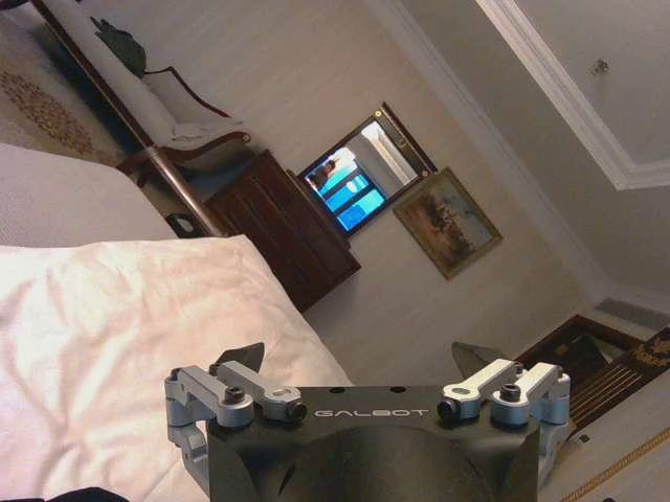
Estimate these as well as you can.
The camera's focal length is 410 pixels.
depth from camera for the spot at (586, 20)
209.2 cm
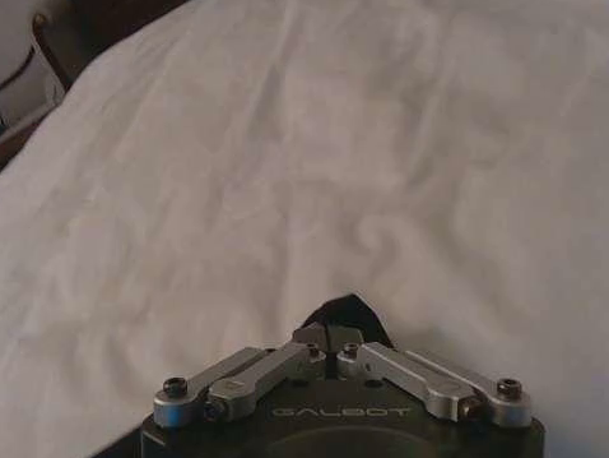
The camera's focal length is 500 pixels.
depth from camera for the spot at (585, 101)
29.1 cm
